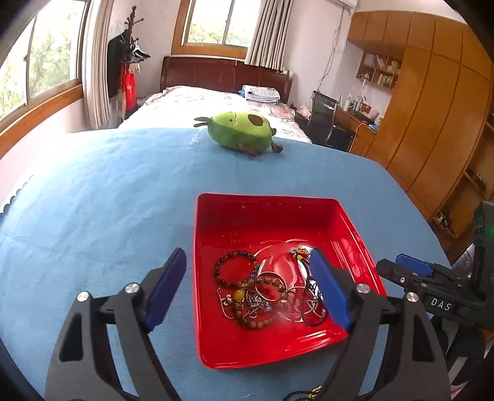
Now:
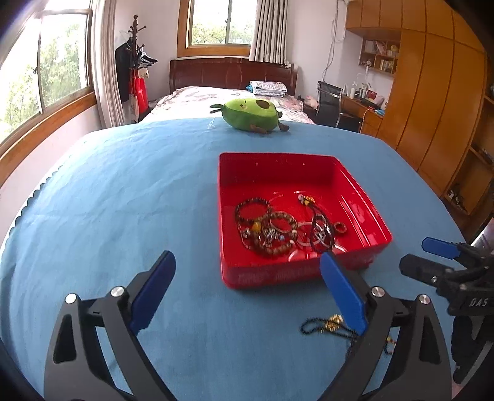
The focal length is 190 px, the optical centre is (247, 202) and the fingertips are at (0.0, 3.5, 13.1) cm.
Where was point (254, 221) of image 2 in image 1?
[237, 286]
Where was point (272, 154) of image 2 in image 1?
[263, 197]
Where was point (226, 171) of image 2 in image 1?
[205, 216]
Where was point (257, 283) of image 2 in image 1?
[237, 366]
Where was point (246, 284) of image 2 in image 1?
[225, 366]
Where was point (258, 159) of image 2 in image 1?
[245, 201]
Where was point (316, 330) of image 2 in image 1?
[298, 400]
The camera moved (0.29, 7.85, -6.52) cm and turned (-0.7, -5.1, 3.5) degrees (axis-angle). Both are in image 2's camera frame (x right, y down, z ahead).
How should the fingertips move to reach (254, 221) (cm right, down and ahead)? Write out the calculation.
Same point in image 1: (237, 286)
Lens distortion: too large to triangulate
Estimated depth ≈ 30.8 cm
Right of the camera = (x - centre x) × depth / focal length = (254 - 247) × 30.8 / 190 = 1.1 cm
Down from the camera = (y - centre y) × depth / focal length = (221 - 202) × 30.8 / 190 = 3.1 cm
Offset = (right, down, depth) - fingertips = (1.1, 3.1, 30.8) - (0.0, 3.5, 13.1) = (1.1, -0.4, 17.7) cm
Between the fingers? no
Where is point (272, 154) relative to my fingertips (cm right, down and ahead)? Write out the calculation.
Same point in image 1: (263, 197)
Lens distortion: small
Without the rotation = (263, 197) rotated by (0.7, 5.1, -3.5) degrees = (280, 193)
Parallax in y = 193 - 154 = 39 px
Pixels from centre = 193 - 202 = -9 px
Depth = (focal length × move down - pixels from centre × move ahead) / parallax = (190 × 7.85 - (-9) × (-6.52)) / 39 = (1491.5 - 58.68) / 39 = 1432.82 / 39 = 36.7 cm
Right of the camera ≈ 5.0 cm
Down from the camera ≈ -9.6 cm
Offset = (right, down, depth) - fingertips = (5.0, -9.6, 36.7) - (0.0, 3.5, 13.1) = (5.0, -13.1, 23.6) cm
Between the fingers? no
